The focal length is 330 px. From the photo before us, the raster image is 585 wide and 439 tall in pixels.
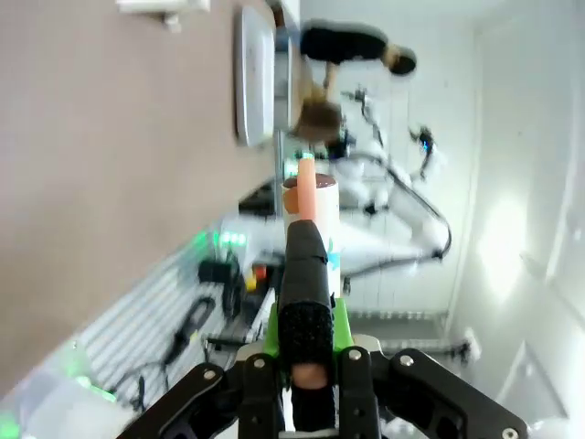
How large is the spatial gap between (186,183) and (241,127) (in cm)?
28.2

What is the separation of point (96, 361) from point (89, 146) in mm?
393

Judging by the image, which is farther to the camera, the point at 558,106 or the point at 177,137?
the point at 558,106

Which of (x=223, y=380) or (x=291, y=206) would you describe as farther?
(x=291, y=206)

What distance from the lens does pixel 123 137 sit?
0.35 meters

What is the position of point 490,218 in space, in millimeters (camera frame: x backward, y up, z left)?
(-3276, 209, -2143)

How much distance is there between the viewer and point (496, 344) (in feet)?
9.32

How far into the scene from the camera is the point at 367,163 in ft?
3.88

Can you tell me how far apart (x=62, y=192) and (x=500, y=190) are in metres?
3.66

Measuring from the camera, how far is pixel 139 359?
24.19 inches

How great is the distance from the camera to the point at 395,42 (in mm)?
3405

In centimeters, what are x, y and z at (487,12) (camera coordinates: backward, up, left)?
(-265.4, 251.5, -211.4)

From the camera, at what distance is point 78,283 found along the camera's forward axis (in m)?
0.29

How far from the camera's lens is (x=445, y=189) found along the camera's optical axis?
3.86 meters

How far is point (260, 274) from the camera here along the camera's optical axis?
4.230 feet

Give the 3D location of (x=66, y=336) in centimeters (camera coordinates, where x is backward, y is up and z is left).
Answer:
(-26.9, -10.2, 23.8)

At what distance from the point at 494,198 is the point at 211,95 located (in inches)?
136.16

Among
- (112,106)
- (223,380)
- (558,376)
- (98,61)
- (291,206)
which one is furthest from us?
(558,376)

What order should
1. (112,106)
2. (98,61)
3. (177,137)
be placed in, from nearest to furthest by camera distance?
1. (98,61)
2. (112,106)
3. (177,137)

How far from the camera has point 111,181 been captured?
0.34 meters

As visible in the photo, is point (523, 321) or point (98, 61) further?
point (523, 321)

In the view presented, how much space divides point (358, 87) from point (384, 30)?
80.9cm

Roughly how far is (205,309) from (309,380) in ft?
2.77
